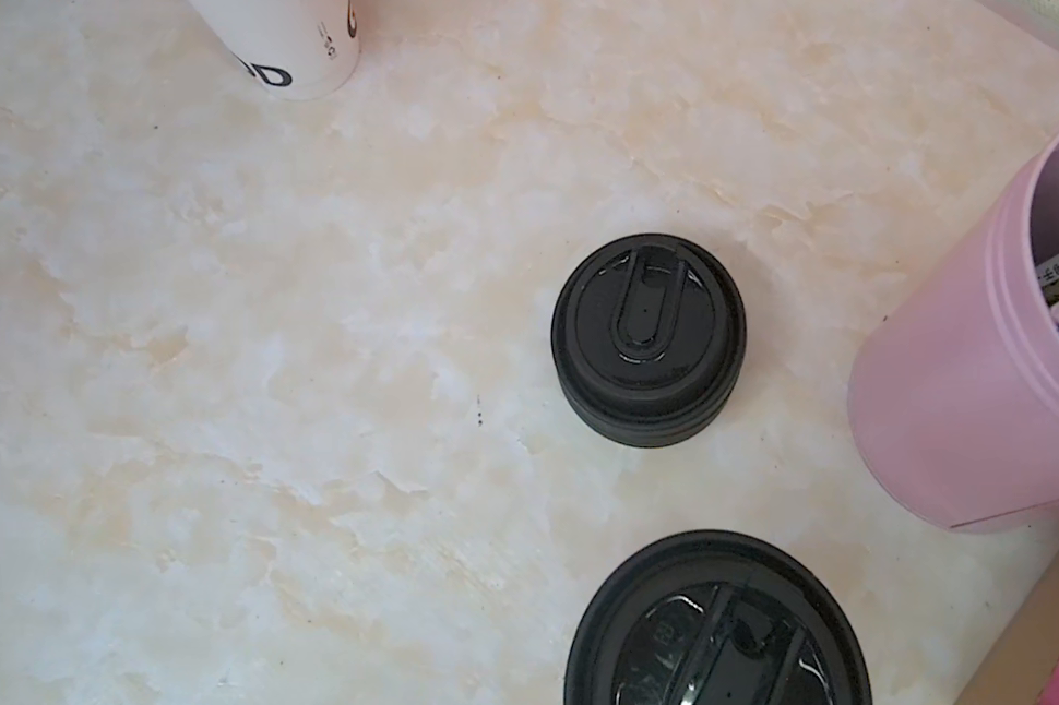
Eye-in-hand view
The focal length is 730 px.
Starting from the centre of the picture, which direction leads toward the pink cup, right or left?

right

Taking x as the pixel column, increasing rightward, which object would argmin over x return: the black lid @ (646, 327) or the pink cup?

the black lid

